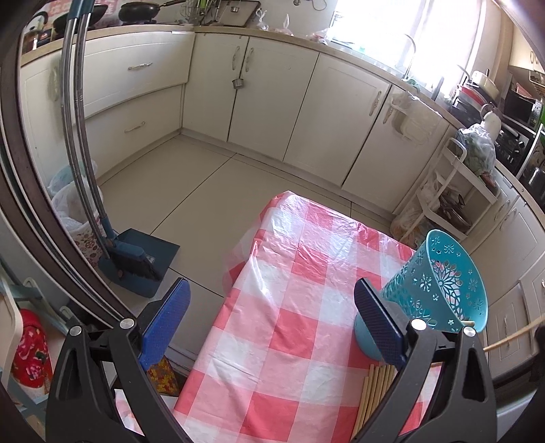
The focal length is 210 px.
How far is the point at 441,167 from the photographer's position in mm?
753

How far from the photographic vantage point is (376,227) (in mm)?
1119

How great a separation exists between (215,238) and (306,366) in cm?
67.7

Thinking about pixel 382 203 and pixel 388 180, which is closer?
pixel 388 180

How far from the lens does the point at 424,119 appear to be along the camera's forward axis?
0.635 m

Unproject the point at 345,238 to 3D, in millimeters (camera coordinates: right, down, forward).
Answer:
(137, 31, 367)

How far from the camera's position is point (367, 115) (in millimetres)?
848

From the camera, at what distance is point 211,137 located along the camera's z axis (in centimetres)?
122.3

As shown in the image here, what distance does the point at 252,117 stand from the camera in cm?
105.6

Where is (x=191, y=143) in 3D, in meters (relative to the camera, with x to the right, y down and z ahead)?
(-0.521, -0.510, 1.237)

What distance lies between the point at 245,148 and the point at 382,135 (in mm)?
789

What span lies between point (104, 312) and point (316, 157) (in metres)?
1.134

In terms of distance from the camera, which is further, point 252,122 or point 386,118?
point 252,122

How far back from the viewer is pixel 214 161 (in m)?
1.158

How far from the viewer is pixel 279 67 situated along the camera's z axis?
82.7 cm

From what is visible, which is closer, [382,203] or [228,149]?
[382,203]

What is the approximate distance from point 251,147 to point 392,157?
2.628ft

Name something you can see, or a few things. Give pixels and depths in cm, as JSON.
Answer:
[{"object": "teal perforated utensil cup", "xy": [439, 290], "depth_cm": 12.9}, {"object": "red-and-white checked tablecloth", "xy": [290, 327], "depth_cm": 23.5}]
